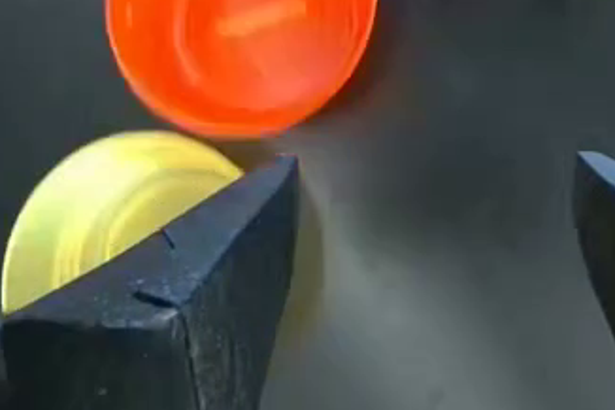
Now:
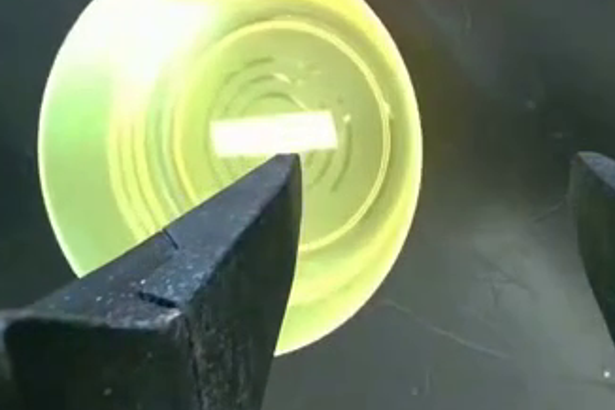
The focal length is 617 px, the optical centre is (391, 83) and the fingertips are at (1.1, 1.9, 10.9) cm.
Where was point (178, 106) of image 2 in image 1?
[111, 228]
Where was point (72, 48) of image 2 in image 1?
[41, 197]
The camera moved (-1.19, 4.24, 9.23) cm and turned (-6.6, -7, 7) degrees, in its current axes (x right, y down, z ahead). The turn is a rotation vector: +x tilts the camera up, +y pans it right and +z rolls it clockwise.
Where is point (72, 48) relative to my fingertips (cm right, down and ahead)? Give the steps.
Same point in image 1: (41, 197)
Lens distortion: small
Without the rotation = (41, 197) rotated by (6.6, 7, -7) degrees = (150, 155)
Disparity in y = 155 - 48 = 107 px
Pixels from centre = 155 - 83 = 72 px
Depth = (focal length × move down - pixels from centre × move ahead) / disparity = (617 × 4.24 - 72 × 9.23) / 107 = (2616.08 - 664.56) / 107 = 1951.52 / 107 = 18.2 cm
Right of the camera = (x - centre x) × depth / focal length = (72 - 391) × 18.2 / 617 = -9.4 cm
Down from the camera = (y - centre y) × depth / focal length = (48 - 83) × 18.2 / 617 = -1.0 cm
From the fingertips = (right, down, depth) - fingertips = (-9.4, -1.0, 18.2) - (1.1, 1.9, 10.9) = (-10.5, -2.9, 7.3) cm
If I closed now, would that point be between the fingertips? no
